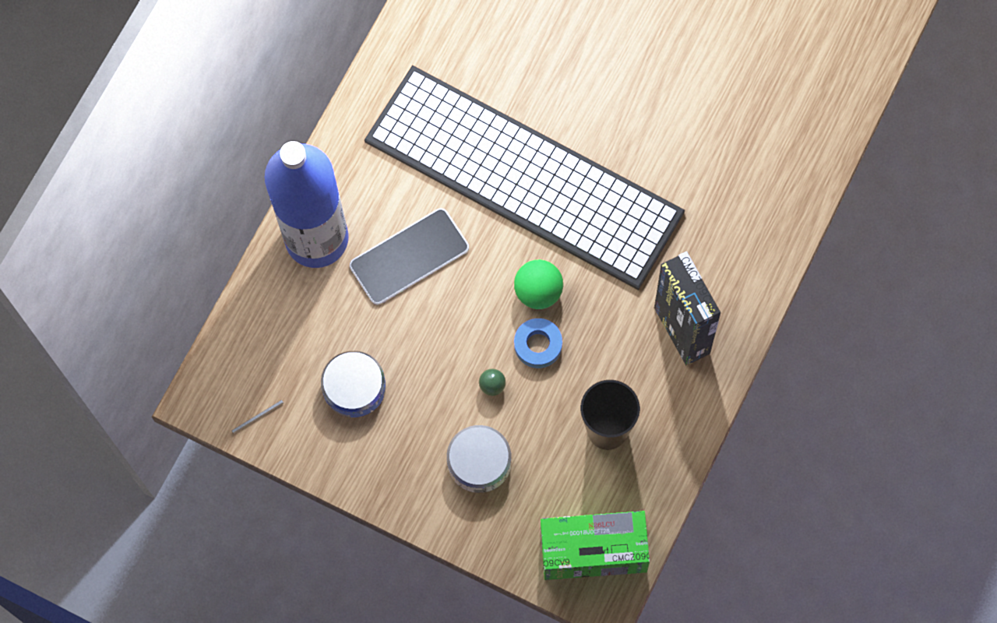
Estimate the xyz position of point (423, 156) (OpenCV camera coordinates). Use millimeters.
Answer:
(-103, -213, 3060)

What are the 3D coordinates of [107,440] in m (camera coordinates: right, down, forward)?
(-0.579, 0.191, 3.288)

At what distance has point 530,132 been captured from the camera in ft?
10.06

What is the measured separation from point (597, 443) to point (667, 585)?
2.382 feet

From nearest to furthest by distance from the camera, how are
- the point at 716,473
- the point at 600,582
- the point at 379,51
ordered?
the point at 600,582 → the point at 379,51 → the point at 716,473

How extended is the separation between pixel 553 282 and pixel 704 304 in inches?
9.38

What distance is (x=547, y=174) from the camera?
3.04 metres

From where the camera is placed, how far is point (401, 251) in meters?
3.02

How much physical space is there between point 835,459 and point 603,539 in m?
0.90

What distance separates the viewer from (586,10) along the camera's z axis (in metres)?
3.14

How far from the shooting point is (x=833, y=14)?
10.268ft

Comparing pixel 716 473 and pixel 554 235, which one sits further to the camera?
pixel 716 473

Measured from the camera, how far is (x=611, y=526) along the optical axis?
2.84m

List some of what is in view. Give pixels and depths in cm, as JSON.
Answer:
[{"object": "phone", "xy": [409, 256], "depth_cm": 302.2}]

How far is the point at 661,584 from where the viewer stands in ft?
11.72

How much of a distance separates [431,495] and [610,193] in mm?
482

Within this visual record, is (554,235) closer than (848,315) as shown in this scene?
Yes

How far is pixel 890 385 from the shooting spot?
3666mm
